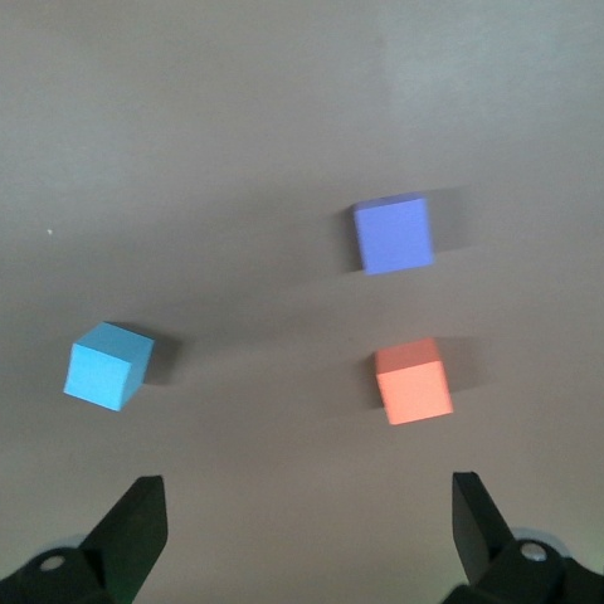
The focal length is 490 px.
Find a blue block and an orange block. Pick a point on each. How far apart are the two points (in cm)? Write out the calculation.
Blue block: pixel (110, 357), depth: about 48.7 cm
Orange block: pixel (412, 383), depth: about 48.0 cm
Gap across the image: about 30.3 cm
Depth gap = 48.7 - 48.0 = 0.7 cm
Straight-line distance = sqrt(gap across the image^2 + depth gap^2) = sqrt(30.3^2 + 0.7^2) = 30.3 cm
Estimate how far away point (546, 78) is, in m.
0.43
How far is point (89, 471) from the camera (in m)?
0.61
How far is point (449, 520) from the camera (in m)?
0.61
